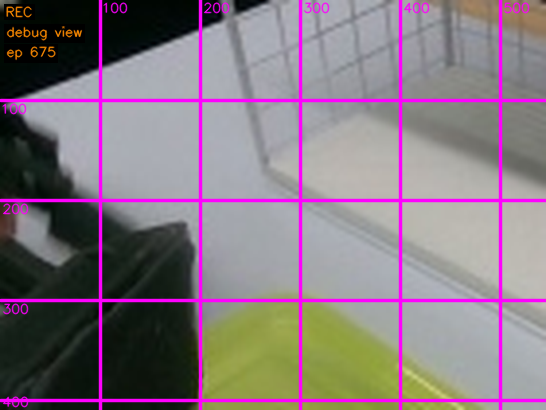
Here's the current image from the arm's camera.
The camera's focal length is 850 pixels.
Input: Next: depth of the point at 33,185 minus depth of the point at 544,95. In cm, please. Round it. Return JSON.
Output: {"estimate_cm": -14}
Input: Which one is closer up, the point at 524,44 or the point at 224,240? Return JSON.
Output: {"estimate": "point at 224,240"}
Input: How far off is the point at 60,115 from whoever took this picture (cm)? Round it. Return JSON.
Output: {"estimate_cm": 61}
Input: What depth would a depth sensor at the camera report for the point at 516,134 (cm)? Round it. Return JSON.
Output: {"estimate_cm": 46}
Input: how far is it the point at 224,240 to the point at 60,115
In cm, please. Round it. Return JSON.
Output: {"estimate_cm": 21}
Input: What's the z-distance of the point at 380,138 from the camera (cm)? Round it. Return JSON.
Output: {"estimate_cm": 48}
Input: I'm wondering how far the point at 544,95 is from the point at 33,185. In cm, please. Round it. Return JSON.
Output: {"estimate_cm": 30}
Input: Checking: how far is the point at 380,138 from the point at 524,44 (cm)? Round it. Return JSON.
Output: {"estimate_cm": 17}
